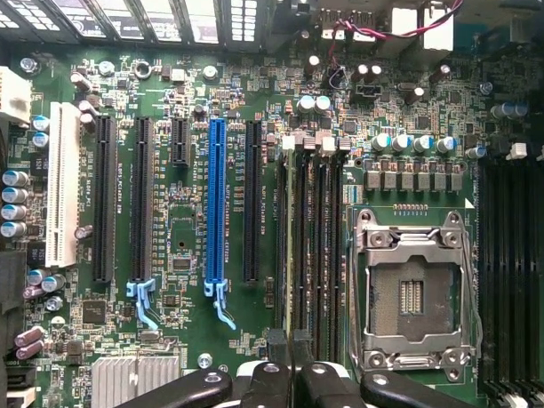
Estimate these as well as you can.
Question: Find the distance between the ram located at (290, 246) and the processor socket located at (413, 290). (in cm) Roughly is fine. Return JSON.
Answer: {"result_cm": 8}

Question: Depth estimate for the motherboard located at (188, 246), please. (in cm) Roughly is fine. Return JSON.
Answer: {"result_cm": 20}

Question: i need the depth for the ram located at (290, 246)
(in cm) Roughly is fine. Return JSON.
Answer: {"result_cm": 20}

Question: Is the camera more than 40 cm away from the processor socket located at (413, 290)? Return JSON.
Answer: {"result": false}

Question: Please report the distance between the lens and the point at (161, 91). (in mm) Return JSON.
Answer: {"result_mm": 202}

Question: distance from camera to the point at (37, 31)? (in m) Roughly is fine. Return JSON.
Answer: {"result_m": 0.19}

